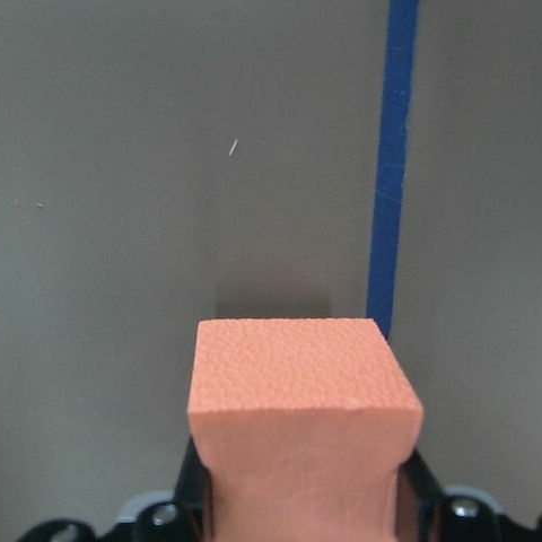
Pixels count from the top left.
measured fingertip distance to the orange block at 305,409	4.1 cm
